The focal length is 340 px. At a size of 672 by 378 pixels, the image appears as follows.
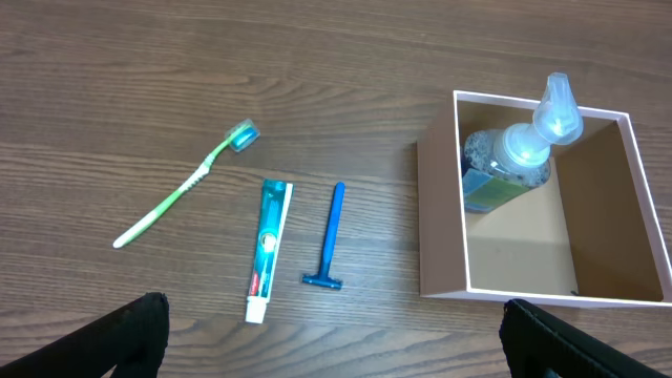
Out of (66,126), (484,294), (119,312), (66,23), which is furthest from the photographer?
(66,23)

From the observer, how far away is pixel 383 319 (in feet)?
1.129

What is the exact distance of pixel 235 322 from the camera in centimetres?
32.6

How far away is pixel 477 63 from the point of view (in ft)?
1.559

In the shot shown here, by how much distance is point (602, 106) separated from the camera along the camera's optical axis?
0.476 metres

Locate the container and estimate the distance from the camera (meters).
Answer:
(443,227), 0.313 meters

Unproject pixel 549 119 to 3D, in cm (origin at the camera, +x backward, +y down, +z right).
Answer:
(-24.7, -5.2, 15.5)

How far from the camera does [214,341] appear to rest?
31.8 centimetres

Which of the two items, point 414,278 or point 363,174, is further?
point 363,174

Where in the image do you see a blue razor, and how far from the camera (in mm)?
(331, 236), 349 mm

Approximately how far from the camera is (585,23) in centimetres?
52.9

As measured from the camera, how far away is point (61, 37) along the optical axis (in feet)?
1.344

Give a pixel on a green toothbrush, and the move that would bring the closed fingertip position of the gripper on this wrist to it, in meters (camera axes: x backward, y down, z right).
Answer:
(188, 184), offset (-0.262, -0.040, -0.155)

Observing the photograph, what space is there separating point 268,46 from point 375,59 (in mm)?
142

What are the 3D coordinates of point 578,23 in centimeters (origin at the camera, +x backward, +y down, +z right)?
(-52.8, -26.0, 37.7)

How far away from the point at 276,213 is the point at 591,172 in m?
0.347

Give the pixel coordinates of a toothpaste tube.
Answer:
(269, 249)

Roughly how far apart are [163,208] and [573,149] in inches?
18.36

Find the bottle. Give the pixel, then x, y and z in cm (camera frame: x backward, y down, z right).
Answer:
(512,155), at (-28.6, -2.9, 14.8)

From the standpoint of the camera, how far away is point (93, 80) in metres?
0.395

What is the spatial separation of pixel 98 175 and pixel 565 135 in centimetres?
43.3

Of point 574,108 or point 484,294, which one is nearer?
point 574,108
